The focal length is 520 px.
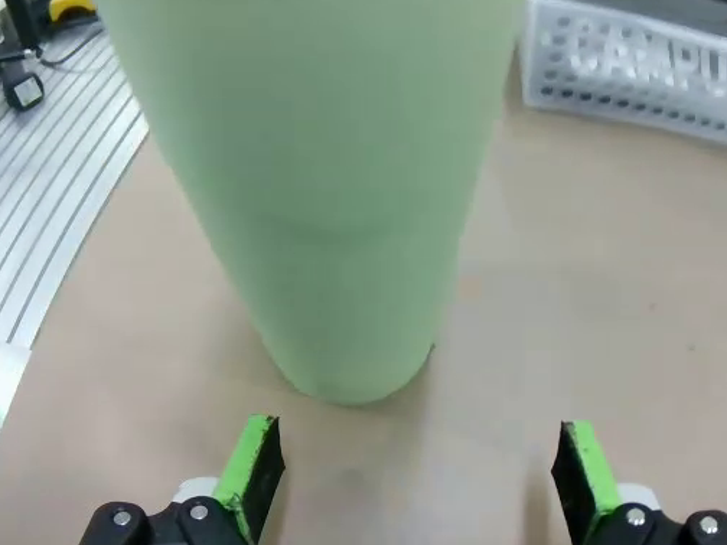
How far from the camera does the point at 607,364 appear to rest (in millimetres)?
195

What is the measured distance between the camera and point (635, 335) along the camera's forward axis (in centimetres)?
20.2

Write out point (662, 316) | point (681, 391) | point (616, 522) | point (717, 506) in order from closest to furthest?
point (616, 522), point (717, 506), point (681, 391), point (662, 316)

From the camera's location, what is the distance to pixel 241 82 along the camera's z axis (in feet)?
0.233

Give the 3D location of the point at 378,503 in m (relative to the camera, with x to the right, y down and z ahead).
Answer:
(0.005, 0.081, 0.170)

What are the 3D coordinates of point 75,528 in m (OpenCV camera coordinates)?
(-0.112, 0.098, 0.163)

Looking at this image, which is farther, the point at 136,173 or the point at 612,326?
the point at 136,173

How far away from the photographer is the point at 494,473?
6.84 inches

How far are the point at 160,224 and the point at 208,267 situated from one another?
0.042m

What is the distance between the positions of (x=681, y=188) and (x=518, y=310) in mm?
136

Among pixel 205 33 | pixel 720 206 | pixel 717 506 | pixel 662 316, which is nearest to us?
pixel 205 33

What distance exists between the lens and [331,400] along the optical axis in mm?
190

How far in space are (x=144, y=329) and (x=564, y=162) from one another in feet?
0.744

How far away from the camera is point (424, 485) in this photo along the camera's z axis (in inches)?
6.80

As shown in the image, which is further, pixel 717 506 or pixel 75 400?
pixel 75 400

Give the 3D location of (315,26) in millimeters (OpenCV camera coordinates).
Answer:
(-7, -32, 62)

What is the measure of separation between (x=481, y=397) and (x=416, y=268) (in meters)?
0.090

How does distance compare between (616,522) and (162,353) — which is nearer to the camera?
(616,522)

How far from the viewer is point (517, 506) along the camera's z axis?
16.6 cm

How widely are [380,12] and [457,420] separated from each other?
156 mm

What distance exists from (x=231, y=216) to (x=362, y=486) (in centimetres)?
11.4

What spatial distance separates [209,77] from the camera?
7.2 centimetres

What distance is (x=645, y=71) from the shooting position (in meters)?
0.252
